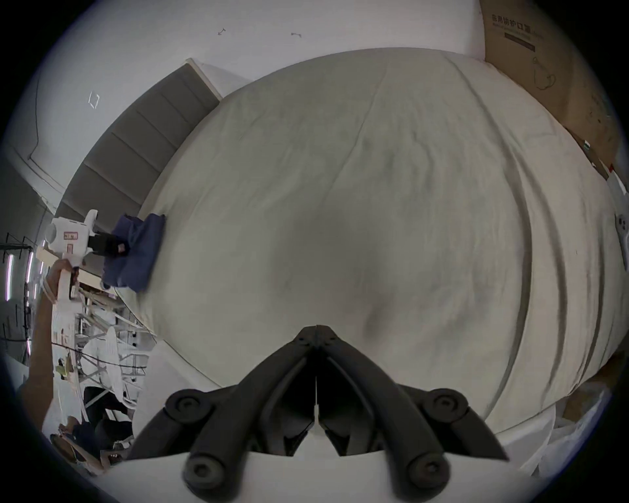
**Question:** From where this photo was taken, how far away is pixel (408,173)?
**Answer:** 17.4 centimeters

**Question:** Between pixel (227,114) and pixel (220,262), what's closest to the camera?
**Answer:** pixel (220,262)

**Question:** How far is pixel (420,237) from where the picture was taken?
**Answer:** 14.7 centimeters

